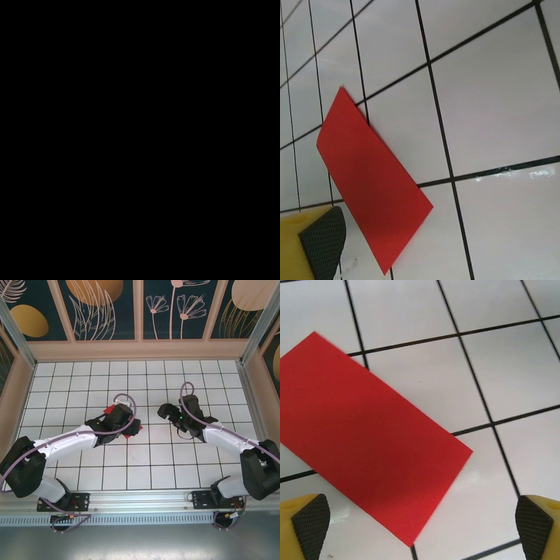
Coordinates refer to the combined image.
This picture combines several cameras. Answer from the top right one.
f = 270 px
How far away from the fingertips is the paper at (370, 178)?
Roughly 213 mm.
